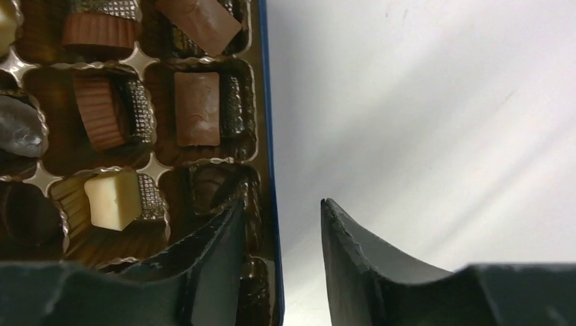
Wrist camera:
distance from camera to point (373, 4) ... 0.186 m
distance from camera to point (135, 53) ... 0.131 m
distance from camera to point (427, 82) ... 0.200 m
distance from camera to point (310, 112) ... 0.192 m
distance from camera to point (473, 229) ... 0.229 m
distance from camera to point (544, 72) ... 0.213 m
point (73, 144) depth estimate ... 0.144 m
